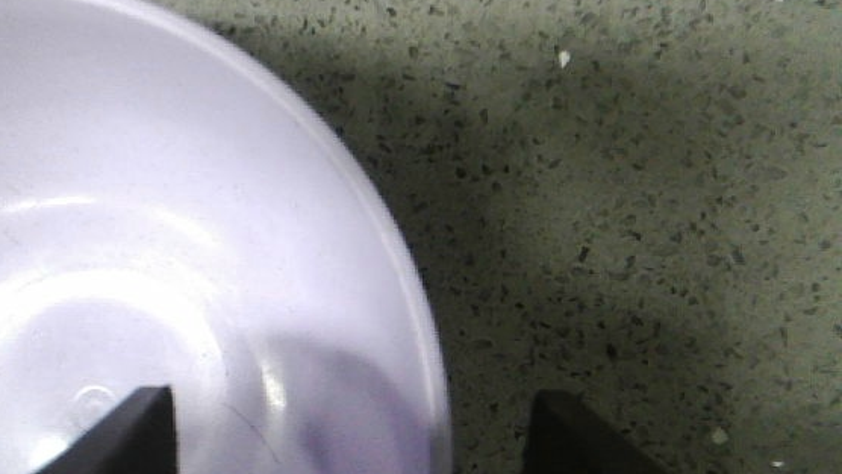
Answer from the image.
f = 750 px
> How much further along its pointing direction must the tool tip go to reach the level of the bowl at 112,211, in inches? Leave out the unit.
1.5
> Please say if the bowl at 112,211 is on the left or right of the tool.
left
